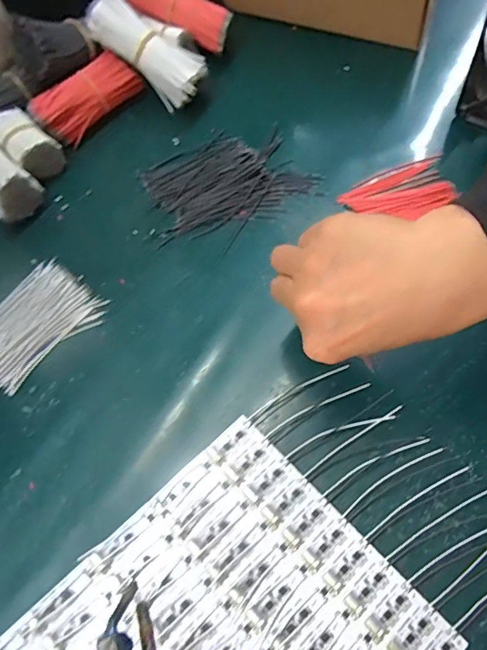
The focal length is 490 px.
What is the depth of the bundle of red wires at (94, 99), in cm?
40.4
